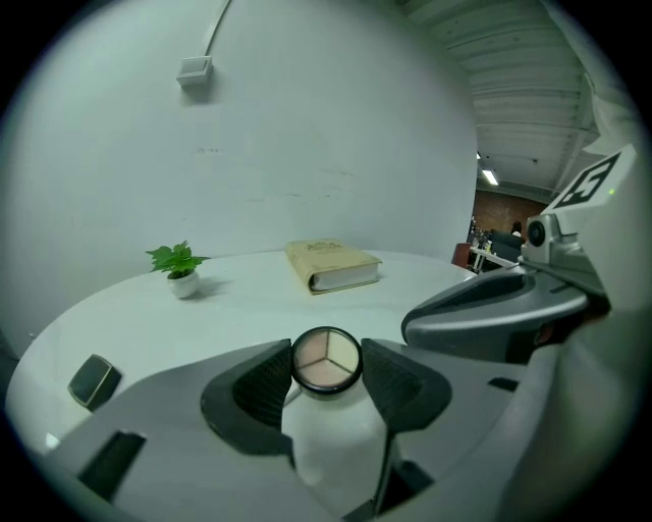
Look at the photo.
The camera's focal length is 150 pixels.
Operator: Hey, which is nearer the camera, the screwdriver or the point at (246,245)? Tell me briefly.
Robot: I can't tell, because I don't see any screwdriver.
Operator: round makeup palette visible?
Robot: yep
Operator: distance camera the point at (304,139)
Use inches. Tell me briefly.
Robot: In this image, the depth of the point at (304,139) is roughly 16.3 in.
